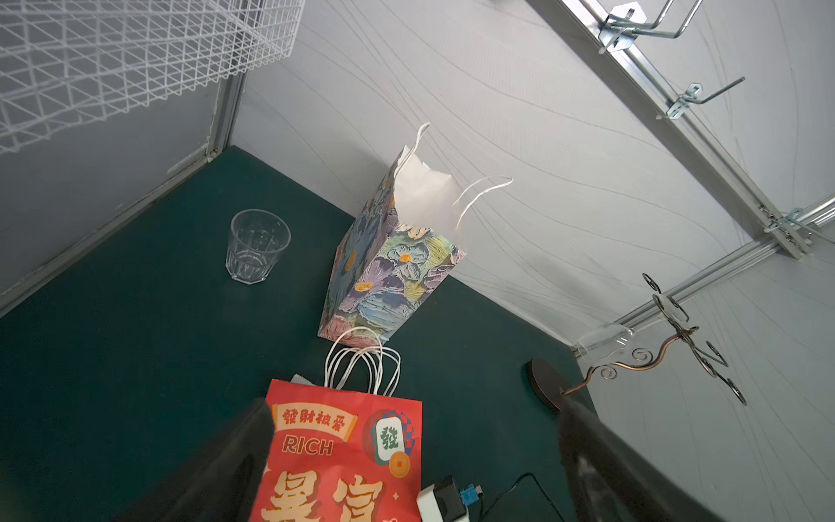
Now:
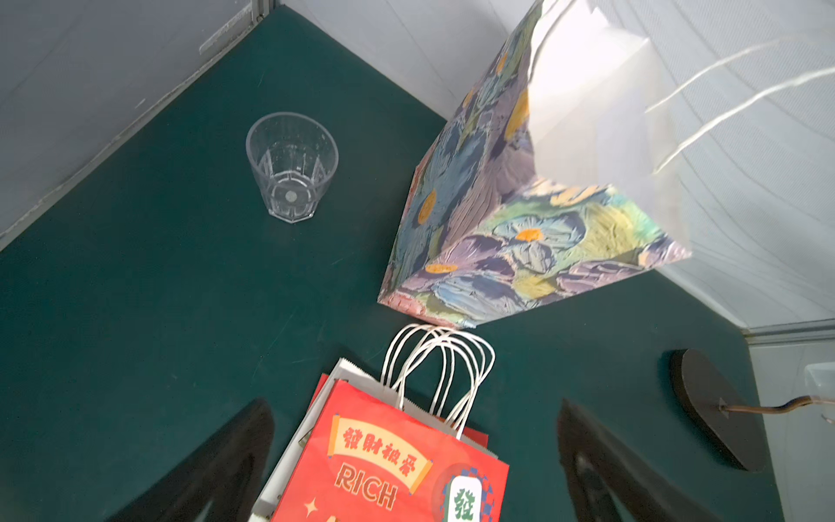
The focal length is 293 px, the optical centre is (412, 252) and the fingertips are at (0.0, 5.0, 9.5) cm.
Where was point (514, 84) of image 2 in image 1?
[390, 192]
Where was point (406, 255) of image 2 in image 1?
[339, 293]
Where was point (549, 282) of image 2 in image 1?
[421, 285]
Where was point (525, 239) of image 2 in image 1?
[404, 261]
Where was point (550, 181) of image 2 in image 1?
[405, 224]
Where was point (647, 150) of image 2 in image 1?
[453, 220]
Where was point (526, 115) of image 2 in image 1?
[393, 202]
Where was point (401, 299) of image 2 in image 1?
[337, 324]
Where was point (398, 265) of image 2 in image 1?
[332, 304]
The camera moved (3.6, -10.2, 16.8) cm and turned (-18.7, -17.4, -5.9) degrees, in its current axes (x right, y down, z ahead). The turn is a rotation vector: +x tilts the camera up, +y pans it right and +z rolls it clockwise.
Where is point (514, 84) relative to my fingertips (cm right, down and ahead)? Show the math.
In image 1: (390, 192)
Lens distortion: small, but non-square pixels can throw off triangulation
Depth ~ 18.4 cm
Right of the camera ~ 6.4 cm
Down from the camera ~ -9.9 cm
Offset = (right, down, depth) - fingertips = (6.4, -9.9, 18.4) - (0.0, 5.0, 9.5) = (6.4, -14.9, 8.9) cm
Is that point where the fingertips would close? no
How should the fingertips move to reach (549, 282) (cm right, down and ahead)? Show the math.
In image 1: (421, 285)
Lens distortion: small
Corrected for the turn = (421, 285) rotated by (18.7, 17.4, 5.9) degrees = (517, 193)
Shift in y = 193 - 282 = -89 px
Pixels from centre = 193 - 252 = -59 px
Depth = (focal length * move down - pixels from centre * move ahead) / shift = (293 * (-10.2) - (-59) * 16.8) / (-89) = (-2988.6 - (-991.2)) / (-89) = -1997.4 / (-89) = 22.4 cm
Right of the camera = (x - centre x) * depth / focal length = (549 - 412) * 22.4 / 293 = 10.5 cm
Down from the camera = (y - centre y) * depth / focal length = (282 - 252) * 22.4 / 293 = 2.3 cm
Offset = (right, down, depth) - fingertips = (10.5, 2.3, 22.4) - (0.0, 5.0, 9.5) = (10.5, -2.7, 12.9) cm
Is that point where the fingertips would close? no
